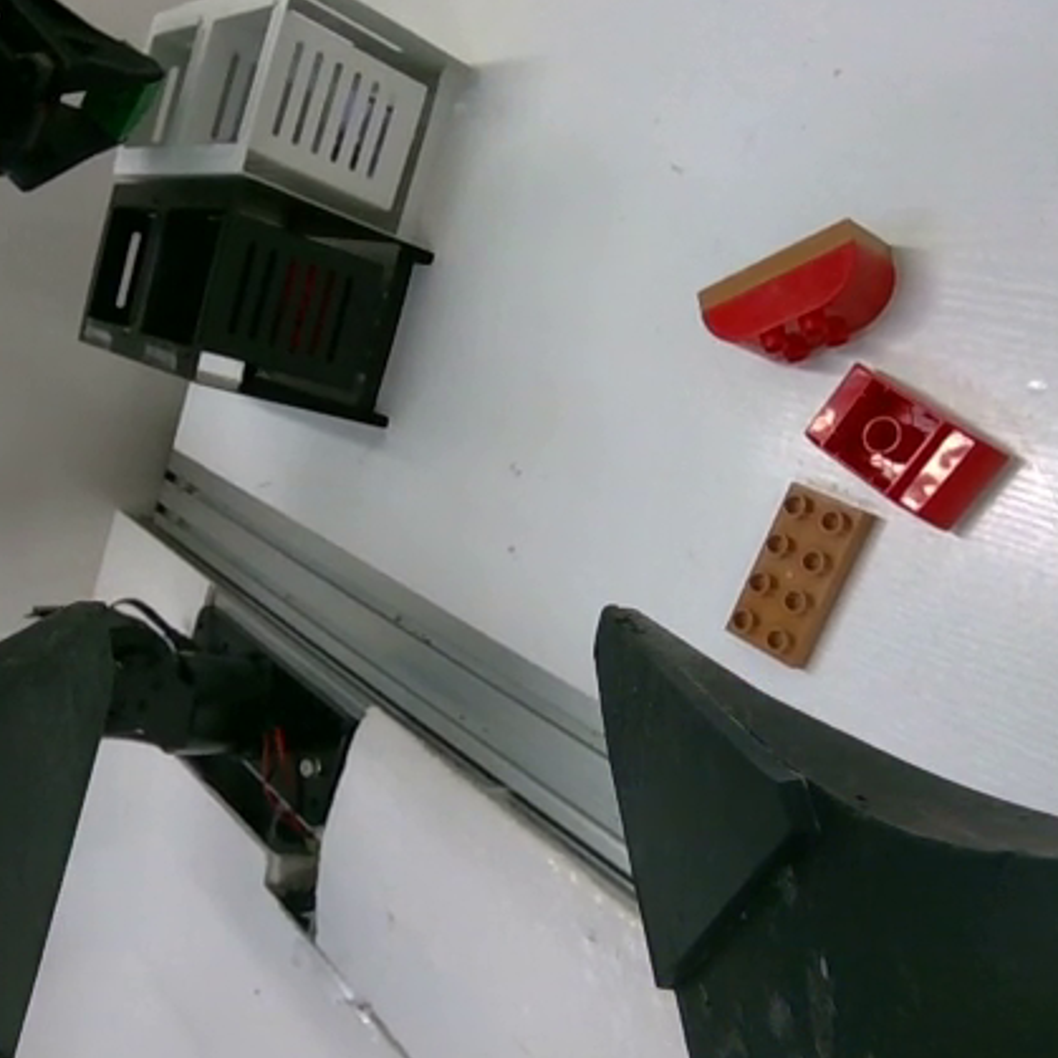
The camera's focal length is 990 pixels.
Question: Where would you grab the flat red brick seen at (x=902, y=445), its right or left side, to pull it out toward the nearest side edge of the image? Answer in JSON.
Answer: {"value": "right"}

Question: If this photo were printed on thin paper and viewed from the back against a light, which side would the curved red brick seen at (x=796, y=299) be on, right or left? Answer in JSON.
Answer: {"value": "left"}

